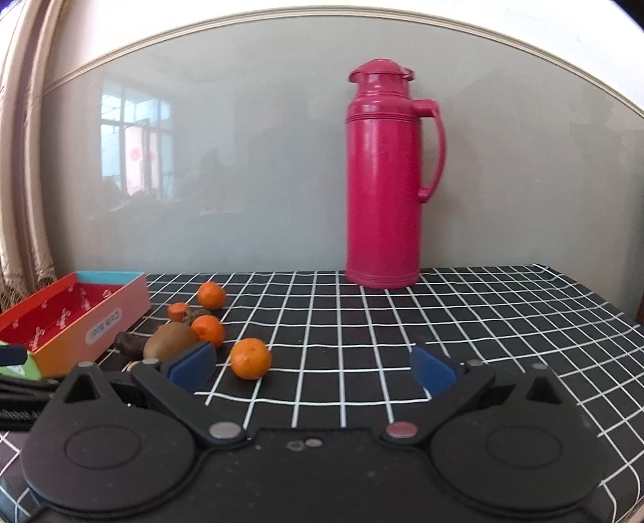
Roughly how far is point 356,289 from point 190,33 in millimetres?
631

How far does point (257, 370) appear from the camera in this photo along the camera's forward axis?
10.08 inches

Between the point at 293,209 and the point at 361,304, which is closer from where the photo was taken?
the point at 361,304

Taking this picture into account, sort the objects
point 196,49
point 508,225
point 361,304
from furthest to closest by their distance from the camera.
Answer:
point 508,225, point 196,49, point 361,304

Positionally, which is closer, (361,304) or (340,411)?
(340,411)

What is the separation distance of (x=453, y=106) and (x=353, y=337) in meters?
0.492

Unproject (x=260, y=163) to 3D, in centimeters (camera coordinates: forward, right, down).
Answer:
(53.7, -10.3, -20.9)

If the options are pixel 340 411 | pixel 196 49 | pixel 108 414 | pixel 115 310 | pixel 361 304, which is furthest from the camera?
pixel 196 49

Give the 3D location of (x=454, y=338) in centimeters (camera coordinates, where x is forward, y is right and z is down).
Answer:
(32.2, 16.5, 7.7)

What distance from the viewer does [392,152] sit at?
416mm

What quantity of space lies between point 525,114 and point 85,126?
102.7cm

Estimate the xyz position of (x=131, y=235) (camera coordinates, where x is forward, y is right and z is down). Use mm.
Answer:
(584, -414, -87)

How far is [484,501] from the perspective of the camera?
3.2cm

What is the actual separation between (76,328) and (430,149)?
61.9cm

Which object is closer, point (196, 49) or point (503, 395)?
point (503, 395)

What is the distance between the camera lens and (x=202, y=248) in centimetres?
59.0

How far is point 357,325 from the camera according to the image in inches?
14.45

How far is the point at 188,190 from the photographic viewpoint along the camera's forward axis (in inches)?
21.81

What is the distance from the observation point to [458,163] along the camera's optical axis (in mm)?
521

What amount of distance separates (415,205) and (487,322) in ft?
0.691

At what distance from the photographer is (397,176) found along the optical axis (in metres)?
0.427

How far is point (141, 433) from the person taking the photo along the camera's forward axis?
0.160ft

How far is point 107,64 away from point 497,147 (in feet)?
3.008
